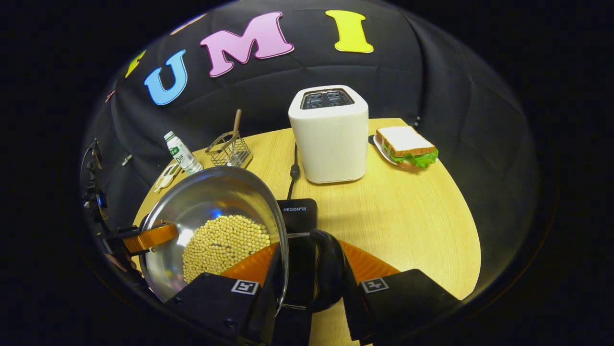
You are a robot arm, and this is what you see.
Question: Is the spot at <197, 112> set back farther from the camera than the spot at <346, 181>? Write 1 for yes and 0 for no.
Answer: 1

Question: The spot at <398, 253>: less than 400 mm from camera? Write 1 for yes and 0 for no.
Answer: 1

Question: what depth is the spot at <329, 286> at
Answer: 72 mm.

